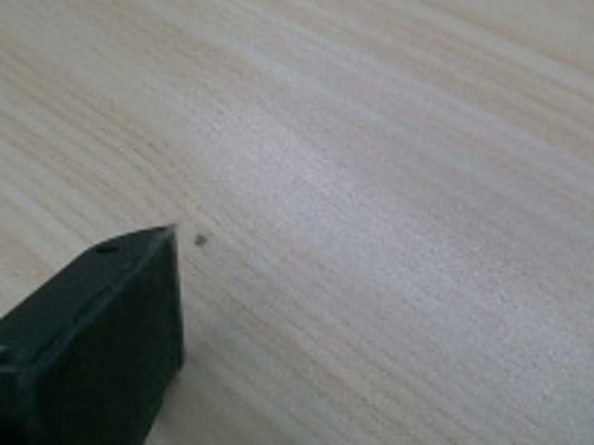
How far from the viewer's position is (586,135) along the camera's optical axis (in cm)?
11.6

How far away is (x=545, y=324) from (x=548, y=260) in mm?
12

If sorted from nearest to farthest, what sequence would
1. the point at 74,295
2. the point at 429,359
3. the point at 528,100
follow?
the point at 74,295
the point at 429,359
the point at 528,100

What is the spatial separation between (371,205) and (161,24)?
64mm

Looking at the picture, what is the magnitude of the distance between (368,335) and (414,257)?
0.016 meters

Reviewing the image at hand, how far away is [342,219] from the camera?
11.4cm

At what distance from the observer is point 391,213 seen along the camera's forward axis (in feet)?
0.373

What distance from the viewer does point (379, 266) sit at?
0.358 feet

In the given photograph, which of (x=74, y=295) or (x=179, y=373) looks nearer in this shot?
(x=74, y=295)

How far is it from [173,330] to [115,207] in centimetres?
3.7

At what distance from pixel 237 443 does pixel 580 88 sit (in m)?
0.092

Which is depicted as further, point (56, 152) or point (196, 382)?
point (56, 152)

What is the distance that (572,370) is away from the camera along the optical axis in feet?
0.317

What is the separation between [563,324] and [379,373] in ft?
0.103

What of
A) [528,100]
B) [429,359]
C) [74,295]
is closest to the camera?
[74,295]

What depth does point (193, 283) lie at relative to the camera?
0.113 m

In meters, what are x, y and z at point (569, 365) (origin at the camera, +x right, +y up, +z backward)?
(0.044, -0.023, -0.097)

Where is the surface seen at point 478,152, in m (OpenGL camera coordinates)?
(0.035, 0.013, -0.117)

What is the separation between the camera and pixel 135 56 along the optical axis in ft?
0.453

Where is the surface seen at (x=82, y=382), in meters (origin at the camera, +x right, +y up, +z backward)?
(-0.021, -0.016, -0.067)

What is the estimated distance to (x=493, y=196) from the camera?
0.113 meters

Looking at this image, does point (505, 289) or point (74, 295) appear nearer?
point (74, 295)

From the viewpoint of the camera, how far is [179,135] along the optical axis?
12.7 centimetres
